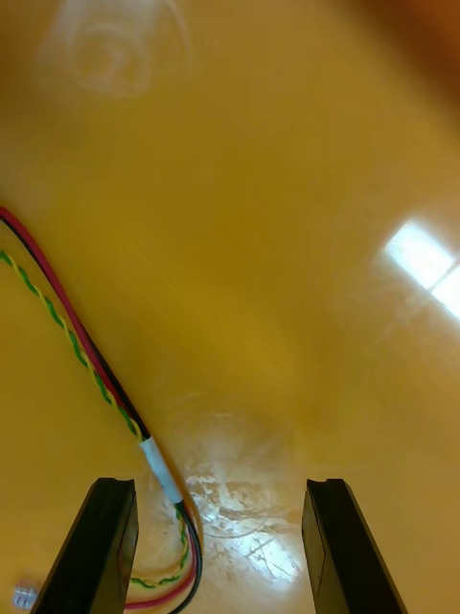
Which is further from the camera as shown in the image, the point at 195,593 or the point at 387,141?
the point at 195,593

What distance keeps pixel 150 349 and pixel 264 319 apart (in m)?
0.034

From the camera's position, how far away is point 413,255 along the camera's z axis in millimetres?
103

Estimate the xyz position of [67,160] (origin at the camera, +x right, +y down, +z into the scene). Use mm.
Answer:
(-40, -38, 99)

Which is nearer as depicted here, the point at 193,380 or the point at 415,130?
the point at 415,130

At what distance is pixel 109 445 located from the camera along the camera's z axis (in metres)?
0.122

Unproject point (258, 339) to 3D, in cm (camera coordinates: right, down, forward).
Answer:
(1.1, 0.9, 11.0)

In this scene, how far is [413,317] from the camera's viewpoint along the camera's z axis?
0.107 m

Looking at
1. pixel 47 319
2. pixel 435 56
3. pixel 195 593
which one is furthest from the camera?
pixel 195 593

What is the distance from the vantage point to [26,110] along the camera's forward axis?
96mm

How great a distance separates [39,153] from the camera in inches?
3.88

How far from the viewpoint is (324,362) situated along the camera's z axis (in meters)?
0.112

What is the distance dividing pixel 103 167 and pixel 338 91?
6.3cm

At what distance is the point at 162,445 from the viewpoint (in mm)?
121

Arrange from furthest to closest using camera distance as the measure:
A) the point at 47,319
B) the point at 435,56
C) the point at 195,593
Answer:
the point at 195,593
the point at 47,319
the point at 435,56

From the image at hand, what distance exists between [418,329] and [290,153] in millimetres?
61

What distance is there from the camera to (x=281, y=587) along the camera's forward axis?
0.450 feet

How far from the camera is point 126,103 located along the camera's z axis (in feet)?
0.310

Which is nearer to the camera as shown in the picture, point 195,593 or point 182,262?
point 182,262

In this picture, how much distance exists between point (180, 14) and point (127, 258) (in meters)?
0.061

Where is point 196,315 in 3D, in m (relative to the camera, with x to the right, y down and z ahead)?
(-0.007, 0.002, 0.109)

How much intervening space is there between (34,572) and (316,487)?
114 millimetres

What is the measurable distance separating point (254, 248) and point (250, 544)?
4.06 inches
